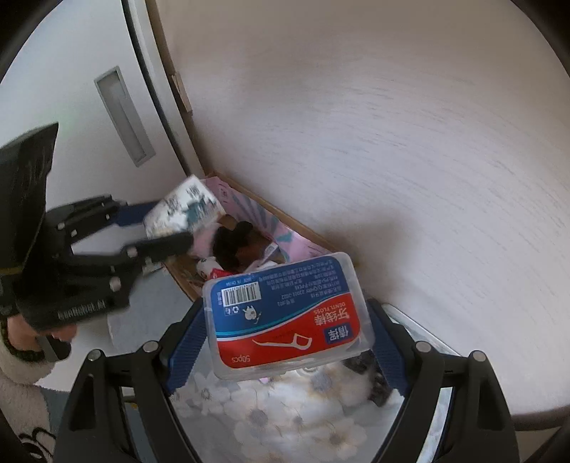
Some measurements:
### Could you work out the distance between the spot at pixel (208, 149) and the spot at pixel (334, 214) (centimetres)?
27.5 centimetres

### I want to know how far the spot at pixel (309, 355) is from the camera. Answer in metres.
0.093 metres

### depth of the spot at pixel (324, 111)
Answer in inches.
6.6 inches

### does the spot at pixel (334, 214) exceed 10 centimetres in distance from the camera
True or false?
true

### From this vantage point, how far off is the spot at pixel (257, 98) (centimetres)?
21.0 centimetres

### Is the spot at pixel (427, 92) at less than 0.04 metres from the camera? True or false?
false

